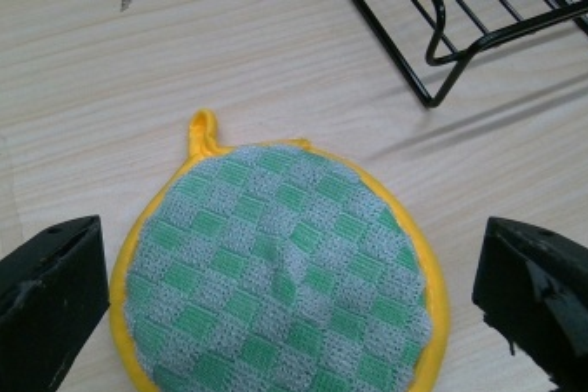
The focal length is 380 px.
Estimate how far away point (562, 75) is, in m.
0.196
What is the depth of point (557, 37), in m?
0.205
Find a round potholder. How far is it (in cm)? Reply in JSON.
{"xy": [279, 309], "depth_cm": 12.3}
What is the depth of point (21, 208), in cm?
17.3
